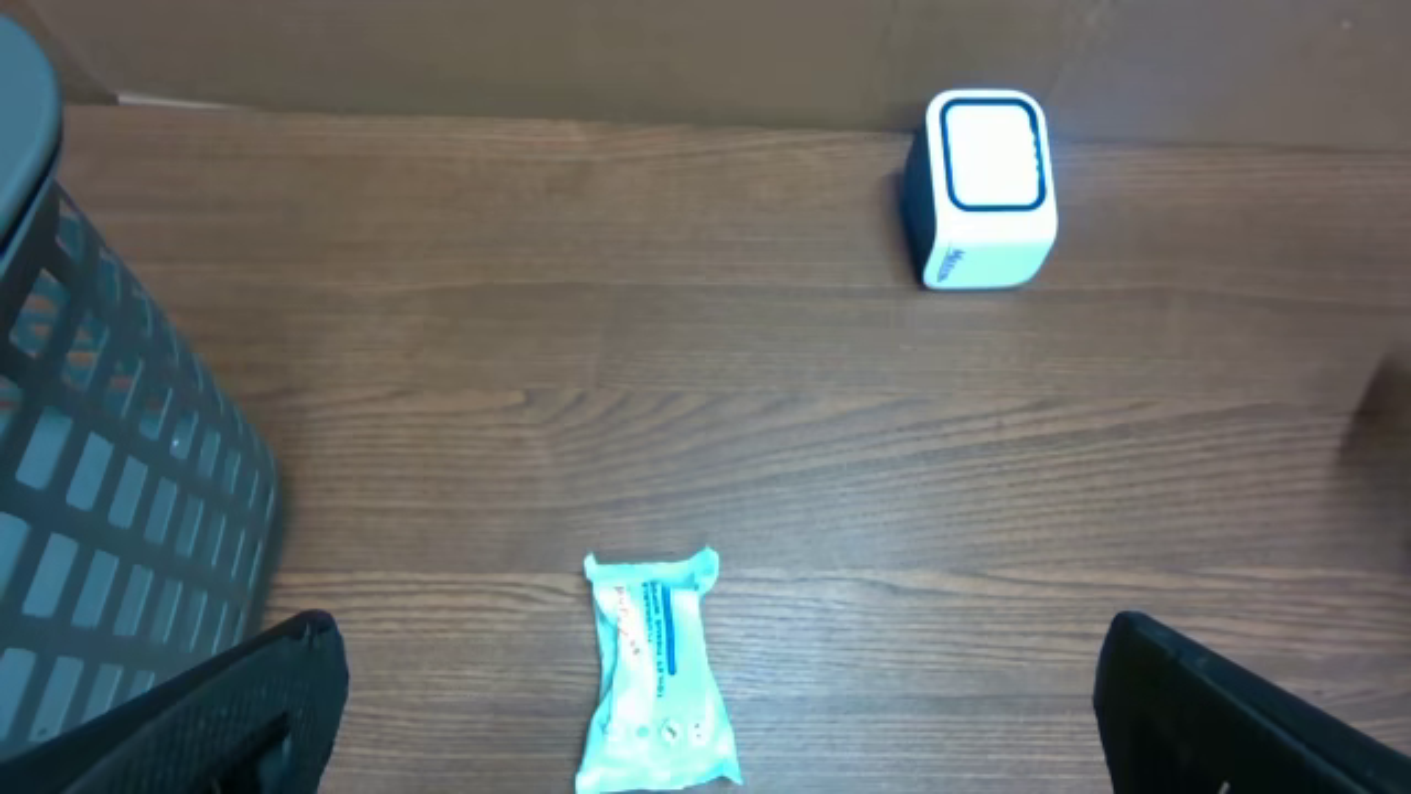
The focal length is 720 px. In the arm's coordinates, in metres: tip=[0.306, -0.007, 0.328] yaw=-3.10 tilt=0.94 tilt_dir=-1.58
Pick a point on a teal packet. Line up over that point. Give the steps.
Teal packet: pixel (658, 748)
Where the gripper would land: (658, 740)
Offset right in the image ≈ 0.000 m
Offset up in the image ≈ -0.004 m
Image right, in the arm's axes = (cos(yaw), sin(yaw)) = (cos(-3.10), sin(-3.10)) = (-0.999, -0.042)
Image up, in the arm's axes = (-sin(yaw), cos(yaw)) = (0.042, -0.999)
Move = offset right * image right + offset up * image up = 0.000 * (-0.999, -0.042) + (-0.004) * (0.042, -0.999) = (0.000, 0.004) m
New position = tip + move = (0.306, -0.007) + (0.000, 0.004) = (0.306, -0.003) m
Distance to move = sqrt(0.000^2 + 0.004^2) = 0.004 m
Lined up before moving (within 0.02 m)? 0.004 < 0.02, so yes
